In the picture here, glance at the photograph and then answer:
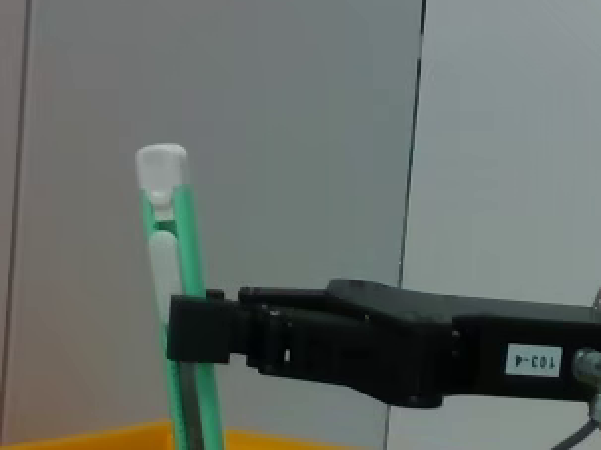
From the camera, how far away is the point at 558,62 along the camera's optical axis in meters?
0.863

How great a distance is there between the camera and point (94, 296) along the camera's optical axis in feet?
2.000

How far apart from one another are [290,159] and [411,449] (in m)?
0.265

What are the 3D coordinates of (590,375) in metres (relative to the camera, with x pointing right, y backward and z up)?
(0.088, -0.362, -0.046)

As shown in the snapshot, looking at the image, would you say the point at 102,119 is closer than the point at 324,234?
Yes

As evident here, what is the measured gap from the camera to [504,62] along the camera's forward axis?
879mm

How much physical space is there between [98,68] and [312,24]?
0.681ft

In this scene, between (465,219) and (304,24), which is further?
(465,219)

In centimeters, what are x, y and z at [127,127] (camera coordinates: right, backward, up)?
(-8.7, -62.6, 4.9)

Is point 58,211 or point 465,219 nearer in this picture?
point 58,211

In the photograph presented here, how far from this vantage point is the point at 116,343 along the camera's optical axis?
627 millimetres

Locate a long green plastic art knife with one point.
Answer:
[191,369]

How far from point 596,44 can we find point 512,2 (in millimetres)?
69

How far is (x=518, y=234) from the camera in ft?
2.853

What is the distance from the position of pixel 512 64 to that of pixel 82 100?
1.266ft

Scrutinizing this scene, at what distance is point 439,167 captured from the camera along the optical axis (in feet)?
2.947

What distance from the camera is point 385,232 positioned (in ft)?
2.899

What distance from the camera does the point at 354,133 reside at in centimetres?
83.1
